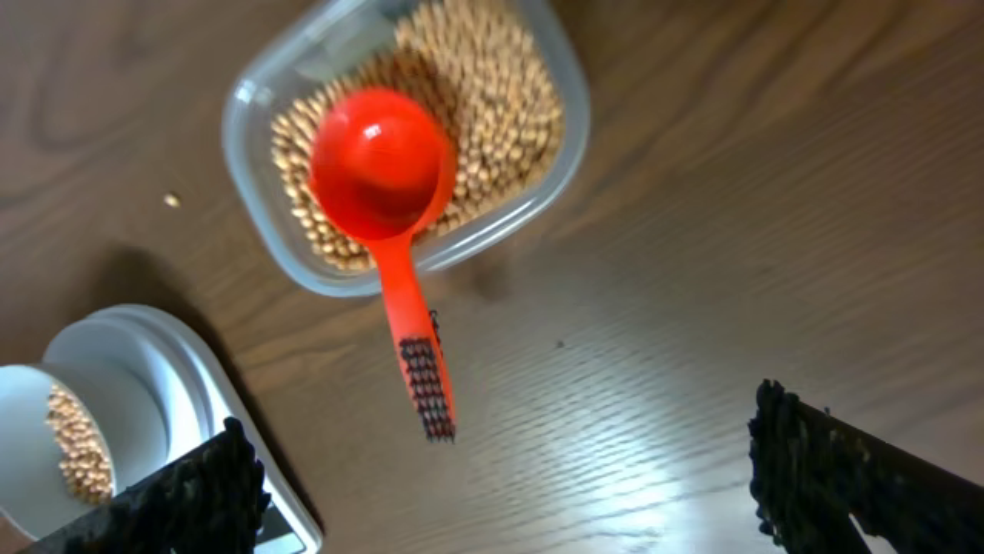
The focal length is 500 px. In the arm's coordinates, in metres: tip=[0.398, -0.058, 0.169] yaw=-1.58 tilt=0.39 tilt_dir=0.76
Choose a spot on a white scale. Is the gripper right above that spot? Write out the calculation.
White scale: at (134, 337)
Going straight down, the gripper lands at: (583, 290)
Offset right in the picture ≈ -0.280 m
Offset up in the picture ≈ -0.043 m
Picture right, in the arm's axes = (cos(yaw), sin(yaw)) = (cos(-1.58), sin(-1.58)) = (-0.009, -1.000)
Picture up, in the arm's axes = (-sin(yaw), cos(yaw)) = (1.000, -0.009)
Move = offset right * picture right + offset up * picture up = -0.280 * (-0.009, -1.000) + (-0.043) * (1.000, -0.009) = (-0.040, 0.280) m
Target = tip + move = (0.398, -0.058) + (-0.040, 0.280) = (0.358, 0.222) m
Distance to move = sqrt((-0.040)^2 + 0.280^2) = 0.283 m
Lined up (within 0.02 m)? 0.283 >= 0.02, so no
